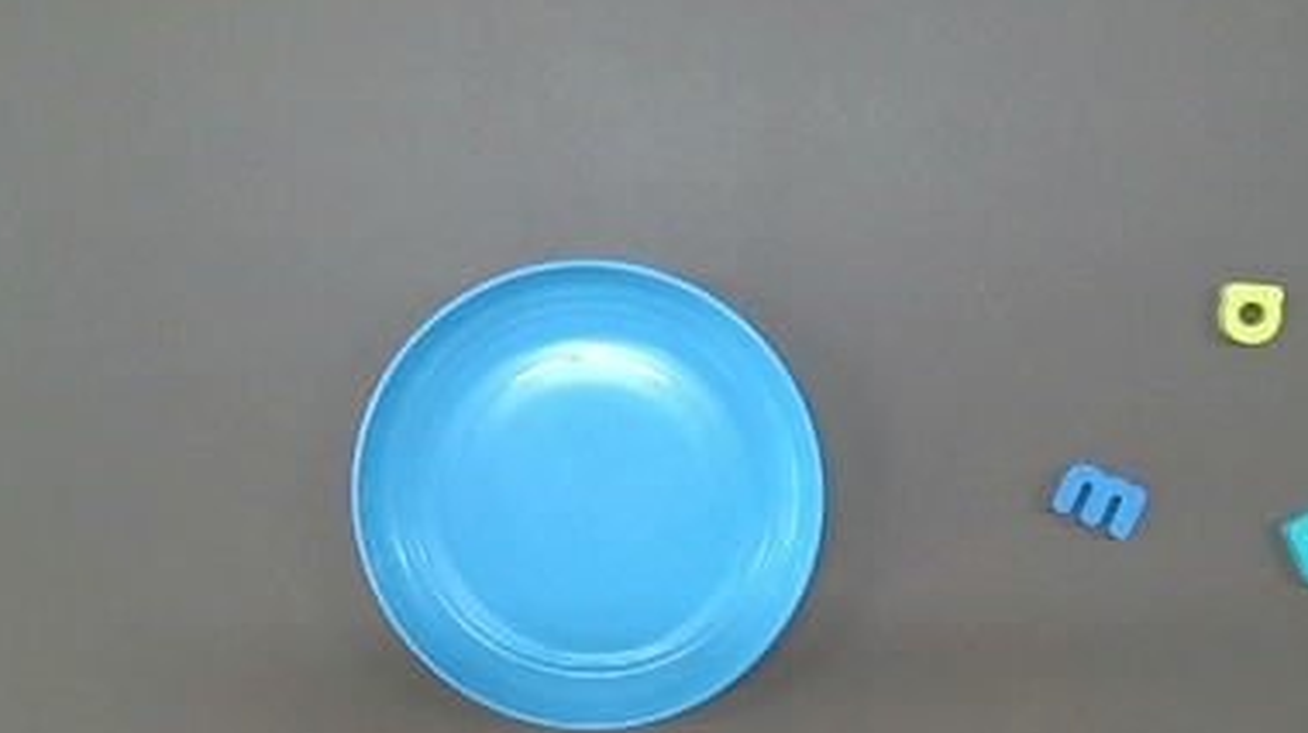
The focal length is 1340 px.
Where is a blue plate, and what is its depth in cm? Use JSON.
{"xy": [593, 500], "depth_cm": 57.5}
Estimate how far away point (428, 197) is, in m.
0.571
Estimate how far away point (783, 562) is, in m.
0.563
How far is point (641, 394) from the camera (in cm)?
57.0
